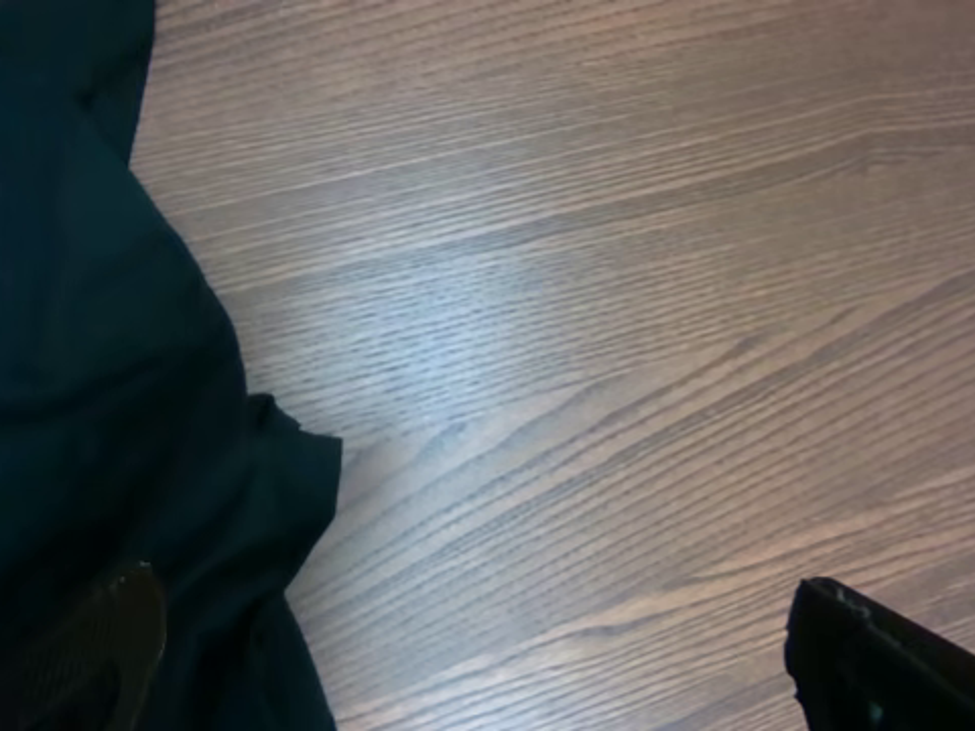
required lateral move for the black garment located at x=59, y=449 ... left
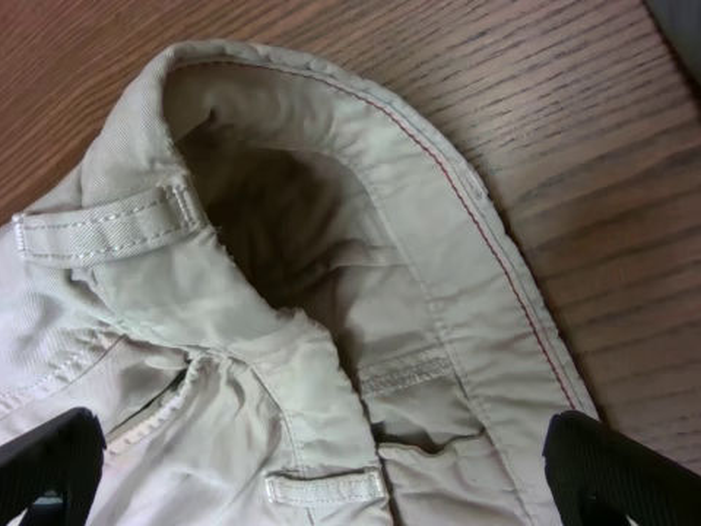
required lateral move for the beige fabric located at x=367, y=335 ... right
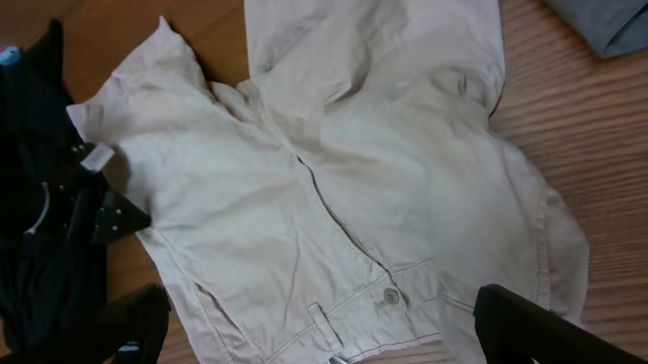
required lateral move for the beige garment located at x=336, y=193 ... right
